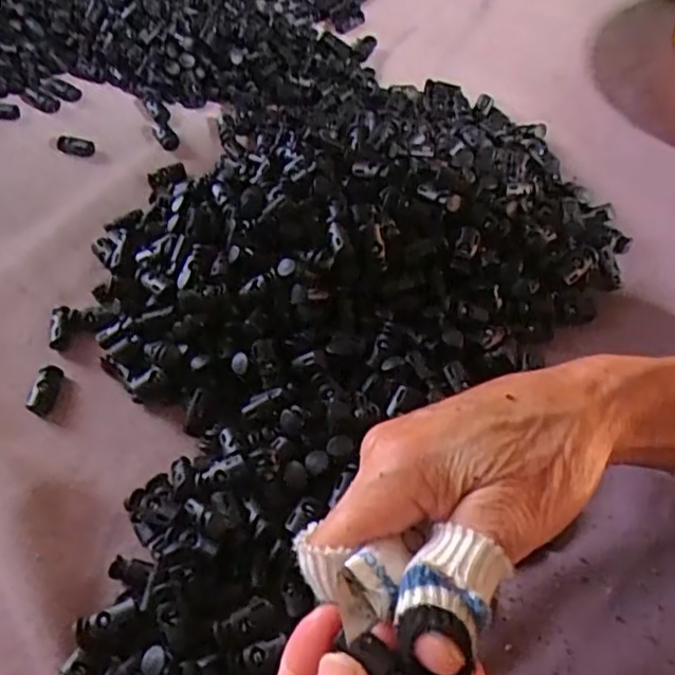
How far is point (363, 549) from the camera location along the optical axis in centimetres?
19.8

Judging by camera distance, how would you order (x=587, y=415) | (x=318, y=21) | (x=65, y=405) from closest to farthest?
(x=587, y=415)
(x=65, y=405)
(x=318, y=21)

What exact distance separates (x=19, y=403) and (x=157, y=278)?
0.337 ft

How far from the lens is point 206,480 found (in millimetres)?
317

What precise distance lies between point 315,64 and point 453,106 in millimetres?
121

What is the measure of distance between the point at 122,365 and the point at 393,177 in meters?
0.193

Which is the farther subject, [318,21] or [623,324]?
[318,21]

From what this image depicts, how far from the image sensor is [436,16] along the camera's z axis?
578 mm

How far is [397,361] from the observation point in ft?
1.161

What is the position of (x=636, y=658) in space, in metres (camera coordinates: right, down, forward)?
(0.132, 0.141, 0.288)

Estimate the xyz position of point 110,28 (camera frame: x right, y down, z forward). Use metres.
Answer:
(-0.188, -0.256, 0.542)

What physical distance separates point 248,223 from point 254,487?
0.155 meters

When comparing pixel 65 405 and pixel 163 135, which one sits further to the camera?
pixel 163 135

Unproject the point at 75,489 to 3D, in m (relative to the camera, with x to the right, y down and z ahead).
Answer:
(-0.134, 0.078, 0.336)

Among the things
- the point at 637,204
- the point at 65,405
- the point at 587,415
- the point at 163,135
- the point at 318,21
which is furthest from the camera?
the point at 318,21

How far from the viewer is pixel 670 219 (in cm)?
42.7

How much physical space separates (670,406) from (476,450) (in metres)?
0.078

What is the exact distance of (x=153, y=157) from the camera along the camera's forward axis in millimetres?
483

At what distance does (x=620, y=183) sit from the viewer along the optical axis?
44.8 centimetres

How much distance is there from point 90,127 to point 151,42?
0.292 ft

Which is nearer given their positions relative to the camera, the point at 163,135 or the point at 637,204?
the point at 637,204

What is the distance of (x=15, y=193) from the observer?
0.467 m

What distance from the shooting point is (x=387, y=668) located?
6.88 inches
